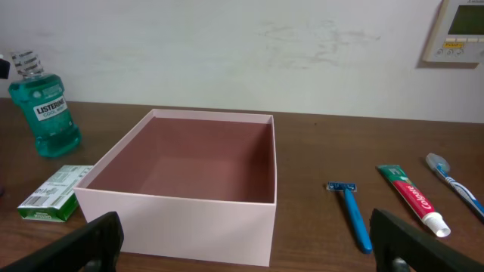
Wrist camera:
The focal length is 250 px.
fingertip-to-toothpaste tube located at (392, 172) lateral offset: 9.5 inches to the right
the green mouthwash bottle located at (35, 91) sideways distance from gripper: 12.8 inches to the left
jaw tips to the green mouthwash bottle located at (35, 91) forward along the gripper's axis: 12.0 inches
measured depth of the toothpaste tube located at (392, 172): 15.4 inches
